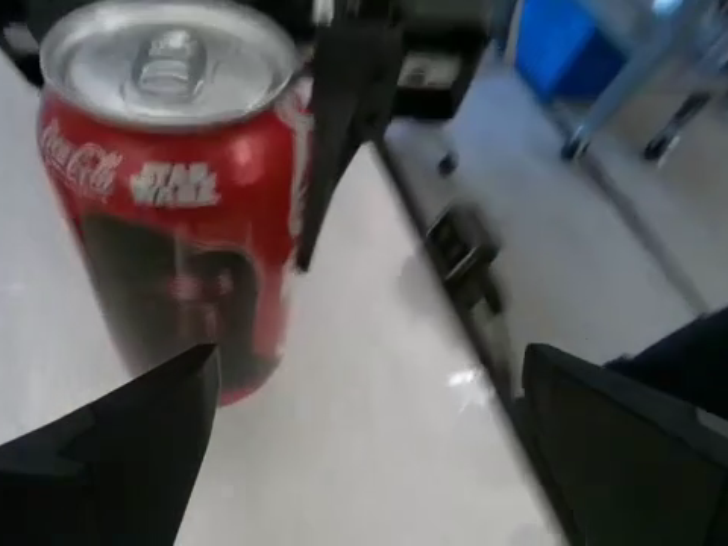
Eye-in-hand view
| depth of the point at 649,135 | 2.47 m |
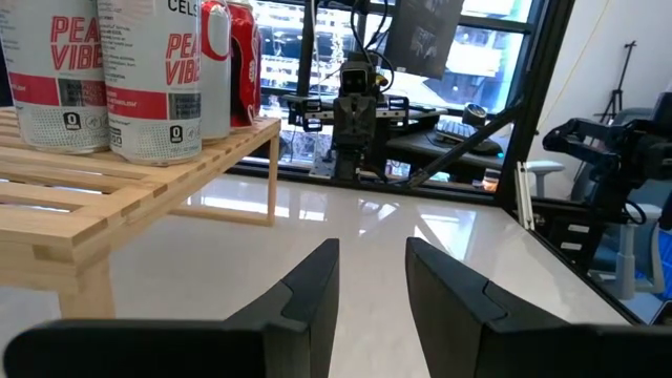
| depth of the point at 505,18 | 3.10 m |
